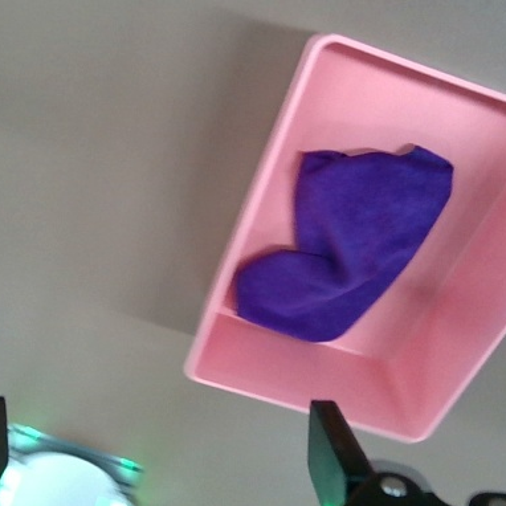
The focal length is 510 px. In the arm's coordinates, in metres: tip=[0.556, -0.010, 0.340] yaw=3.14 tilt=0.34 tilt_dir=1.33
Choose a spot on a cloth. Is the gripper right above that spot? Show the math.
Cloth: pixel (347, 243)
Spot straight below the gripper: (212, 131)
Error right in the picture ≈ 0.125 m
Error up in the picture ≈ -0.095 m
Picture right, in the arm's axes = (cos(yaw), sin(yaw)) = (cos(3.14), sin(3.14)) = (-1.000, 0.002)
Picture up, in the arm's axes = (-sin(yaw), cos(yaw)) = (-0.002, -1.000)
Move = error right * picture right + error up * picture up = 0.125 * (-1.000, 0.002) + (-0.095) * (-0.002, -1.000) = (-0.125, 0.095) m
New position = tip + move = (0.556, -0.010) + (-0.125, 0.095) = (0.431, 0.085) m
Distance to move = sqrt((-0.125)^2 + 0.095^2) = 0.157 m
Lined up (within 0.02 m)? 0.157 >= 0.02, so no
